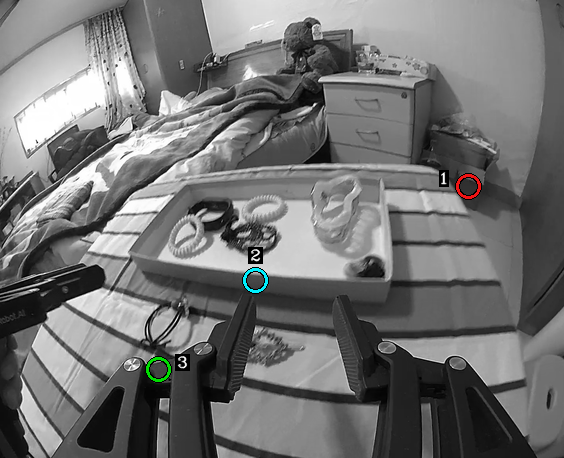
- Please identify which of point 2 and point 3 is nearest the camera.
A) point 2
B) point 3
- B)
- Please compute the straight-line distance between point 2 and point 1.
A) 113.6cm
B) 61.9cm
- A)
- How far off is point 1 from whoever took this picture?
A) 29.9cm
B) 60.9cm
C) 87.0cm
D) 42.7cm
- C)
